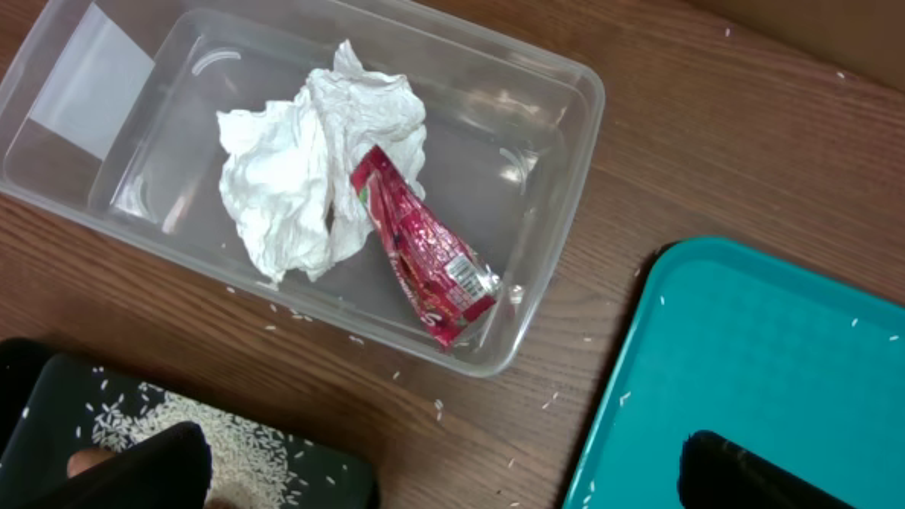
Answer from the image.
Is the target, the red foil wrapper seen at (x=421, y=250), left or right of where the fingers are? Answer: left
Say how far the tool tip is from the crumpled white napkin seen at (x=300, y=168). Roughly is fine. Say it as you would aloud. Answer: twelve inches
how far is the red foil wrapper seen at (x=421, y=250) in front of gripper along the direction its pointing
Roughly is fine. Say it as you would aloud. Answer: nine inches
